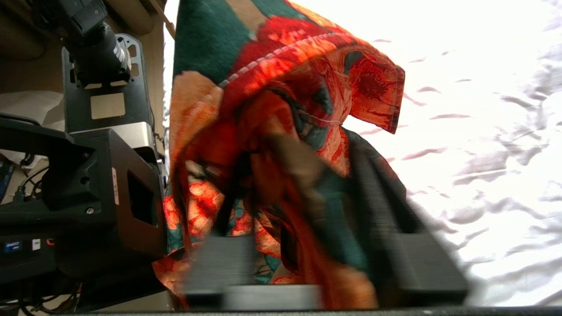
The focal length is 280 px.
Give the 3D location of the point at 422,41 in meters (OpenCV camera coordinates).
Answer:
(0.286, -0.242, 0.581)

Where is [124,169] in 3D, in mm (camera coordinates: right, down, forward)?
(-191, 14, 339)

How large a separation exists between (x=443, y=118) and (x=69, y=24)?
2.136 feet

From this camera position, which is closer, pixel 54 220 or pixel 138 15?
pixel 54 220

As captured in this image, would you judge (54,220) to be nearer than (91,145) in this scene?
Yes

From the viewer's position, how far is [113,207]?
28.2cm

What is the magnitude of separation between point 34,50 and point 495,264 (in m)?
1.960

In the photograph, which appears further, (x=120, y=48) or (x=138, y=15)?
(x=138, y=15)

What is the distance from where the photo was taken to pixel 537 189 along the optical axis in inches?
18.96

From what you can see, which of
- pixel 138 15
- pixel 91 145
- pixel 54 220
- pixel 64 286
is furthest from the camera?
pixel 138 15

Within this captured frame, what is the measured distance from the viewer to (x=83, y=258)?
0.288 metres

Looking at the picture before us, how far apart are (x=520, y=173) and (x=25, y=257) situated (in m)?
0.822

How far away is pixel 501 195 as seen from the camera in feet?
1.588

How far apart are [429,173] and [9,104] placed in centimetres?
172.4

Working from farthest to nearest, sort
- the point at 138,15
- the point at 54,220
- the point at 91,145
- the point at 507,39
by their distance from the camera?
the point at 138,15
the point at 507,39
the point at 91,145
the point at 54,220

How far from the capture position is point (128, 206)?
329mm

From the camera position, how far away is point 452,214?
48.0 centimetres

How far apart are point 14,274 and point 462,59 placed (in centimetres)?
85.6

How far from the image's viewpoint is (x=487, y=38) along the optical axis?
1.860ft

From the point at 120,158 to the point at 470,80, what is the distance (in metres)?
0.616

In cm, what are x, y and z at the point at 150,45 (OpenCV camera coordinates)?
(-64.4, -54.7, 136.9)

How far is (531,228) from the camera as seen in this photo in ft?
1.520

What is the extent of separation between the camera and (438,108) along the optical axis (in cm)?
54.1
